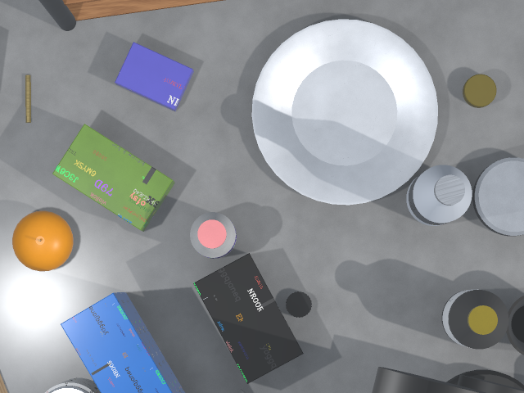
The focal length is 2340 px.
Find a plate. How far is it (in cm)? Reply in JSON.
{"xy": [345, 111], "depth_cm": 255.9}
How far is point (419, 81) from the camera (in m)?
2.548
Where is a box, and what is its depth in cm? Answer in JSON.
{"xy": [248, 318], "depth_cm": 247.8}
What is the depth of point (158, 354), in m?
2.483
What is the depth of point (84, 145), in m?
2.494
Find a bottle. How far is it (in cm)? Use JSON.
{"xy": [213, 235], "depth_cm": 243.5}
